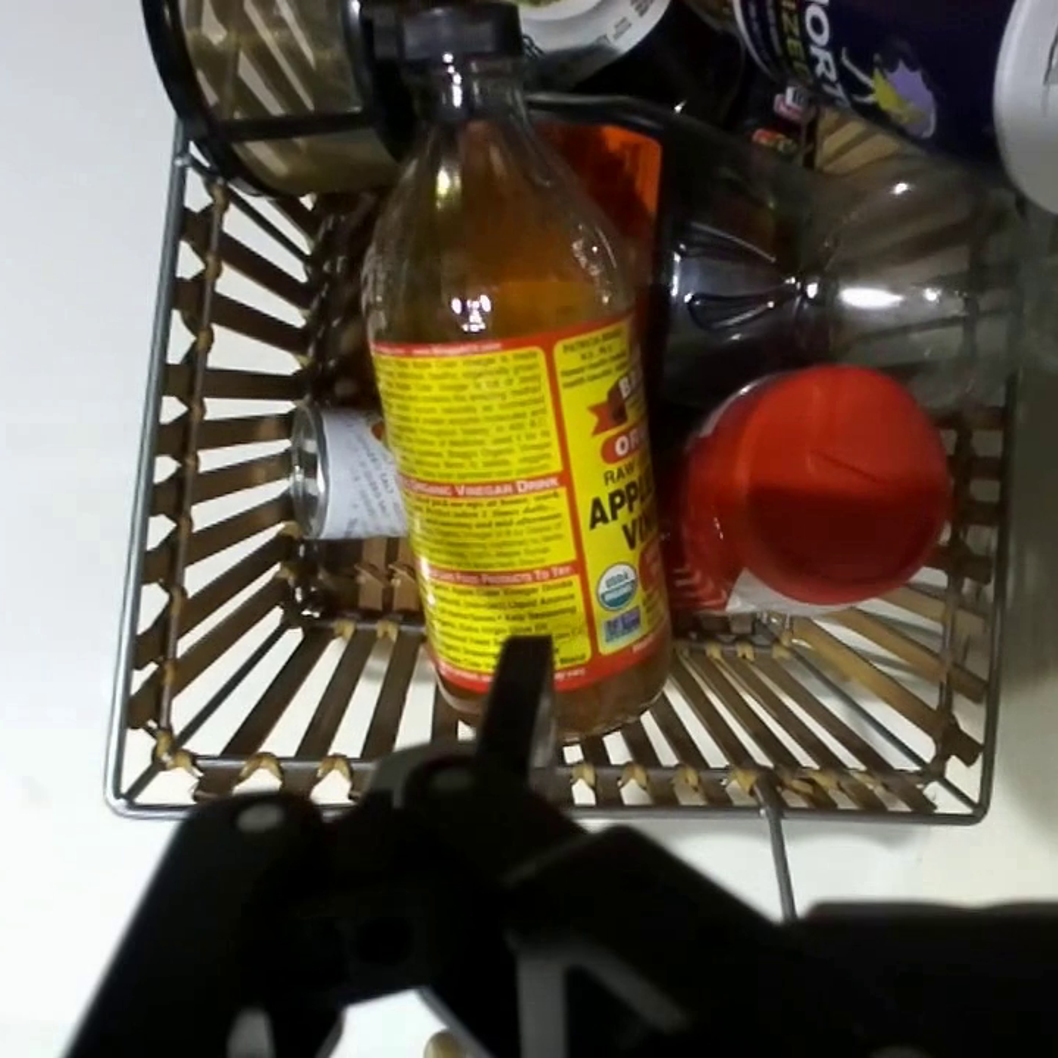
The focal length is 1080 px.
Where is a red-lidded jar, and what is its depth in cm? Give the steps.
Position in the image: (828, 485)
Opposite edges: (676, 489), (952, 489)
Span in pixels = 952 - 676 = 276 px
Real span ≈ 7.7 cm
Depth = focal length * real span / span in pixels = 1080 * 7.7 / 276 = 30.1 cm
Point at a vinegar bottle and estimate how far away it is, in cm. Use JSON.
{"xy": [510, 494], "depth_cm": 25.4}
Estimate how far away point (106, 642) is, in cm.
33.7
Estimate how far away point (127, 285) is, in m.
0.338
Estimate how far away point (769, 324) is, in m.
0.323
